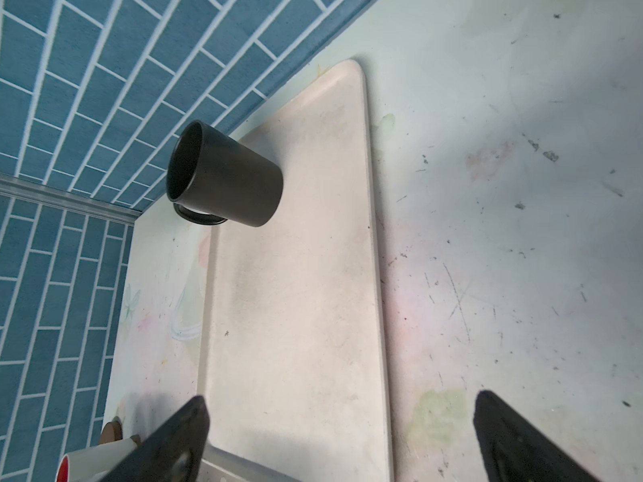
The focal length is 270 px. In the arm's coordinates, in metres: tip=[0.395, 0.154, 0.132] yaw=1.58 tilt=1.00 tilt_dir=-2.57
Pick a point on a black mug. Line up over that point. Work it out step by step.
Black mug: at (223, 179)
Spot straight below the gripper: (447, 379)
Error right in the image: about -0.167 m
Error up in the image: about 0.169 m
Image right, in the arm's axes = (cos(yaw), sin(yaw)) = (cos(1.58), sin(1.58)) = (-0.009, 1.000)
Image up, in the arm's axes = (-sin(yaw), cos(yaw)) = (-1.000, -0.009)
Move = error right * image right + error up * image up = -0.167 * (-0.009, 1.000) + 0.169 * (-1.000, -0.009) = (-0.167, -0.169) m
Goal = tip + move = (0.395, 0.154) + (-0.167, -0.169) = (0.228, -0.015) m
Length of the move = sqrt((-0.167)^2 + (-0.169)^2) = 0.238 m
Already lined up (within 0.02 m)? 0.238 >= 0.02, so no
